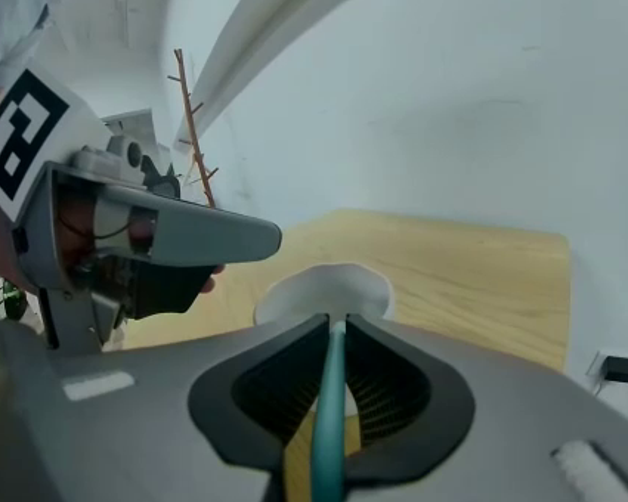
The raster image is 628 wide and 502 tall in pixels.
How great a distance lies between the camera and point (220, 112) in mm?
1257

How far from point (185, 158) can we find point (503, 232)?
3.496m

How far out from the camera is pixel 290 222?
1.034 m

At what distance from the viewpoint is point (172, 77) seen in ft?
3.228

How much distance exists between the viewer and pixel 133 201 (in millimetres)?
93

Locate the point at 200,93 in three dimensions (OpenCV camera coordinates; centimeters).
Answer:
(-78.1, -98.6, 116.3)

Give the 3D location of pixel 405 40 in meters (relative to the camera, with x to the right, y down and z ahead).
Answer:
(0.183, -0.428, 0.307)

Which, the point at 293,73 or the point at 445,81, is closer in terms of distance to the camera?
the point at 445,81

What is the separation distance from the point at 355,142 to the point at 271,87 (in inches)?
19.28

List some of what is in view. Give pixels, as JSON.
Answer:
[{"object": "teal straw", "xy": [328, 423]}]

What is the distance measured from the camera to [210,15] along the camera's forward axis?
593 millimetres

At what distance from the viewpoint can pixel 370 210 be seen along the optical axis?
0.607m

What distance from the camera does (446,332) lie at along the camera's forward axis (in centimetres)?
20.3

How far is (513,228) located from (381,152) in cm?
33.9

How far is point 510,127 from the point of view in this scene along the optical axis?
0.836 ft

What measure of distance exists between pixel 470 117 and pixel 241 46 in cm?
99.5

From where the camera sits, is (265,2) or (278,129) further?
(278,129)

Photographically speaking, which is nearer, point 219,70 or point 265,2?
point 265,2
